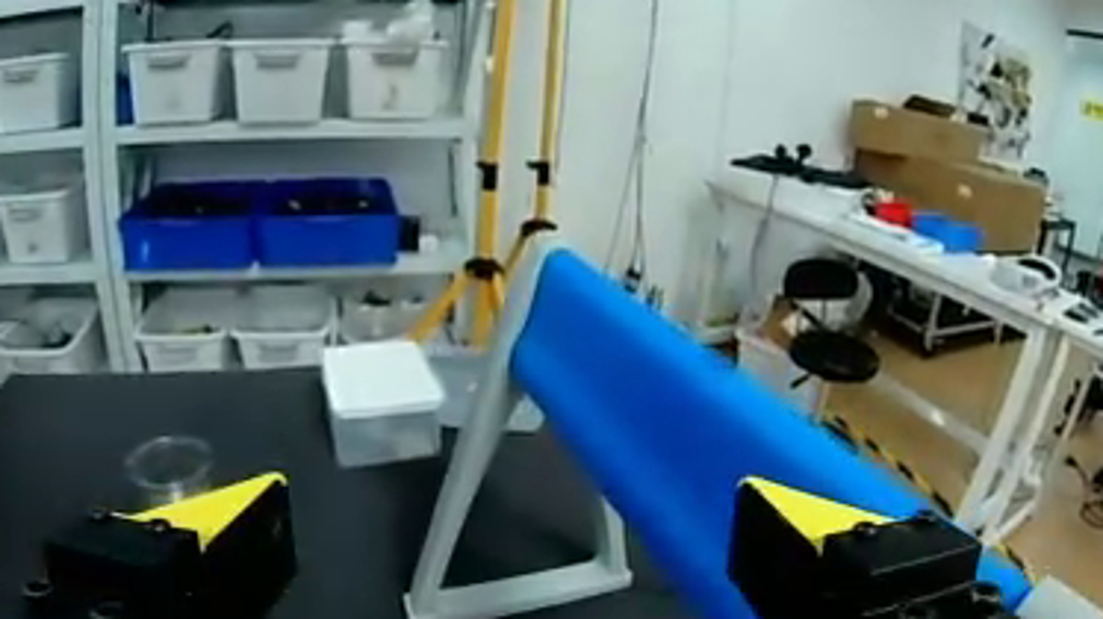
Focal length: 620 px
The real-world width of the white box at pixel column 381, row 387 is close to 105 millimeters.
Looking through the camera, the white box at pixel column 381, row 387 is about 566 millimeters away.
